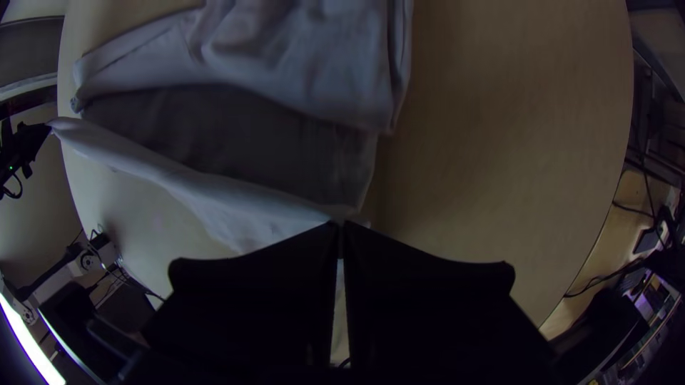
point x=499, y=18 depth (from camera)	150 millimeters.
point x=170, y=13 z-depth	183 millimeters.
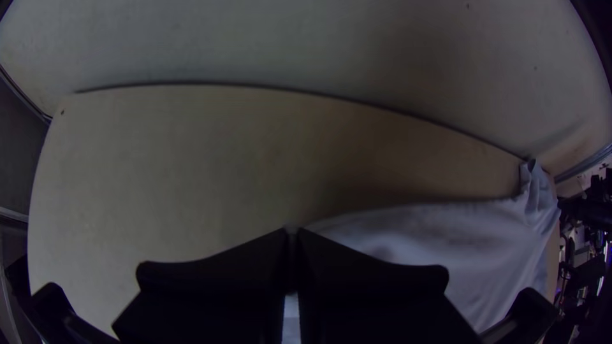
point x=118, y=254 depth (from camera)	132 millimeters.
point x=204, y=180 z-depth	165 millimeters.
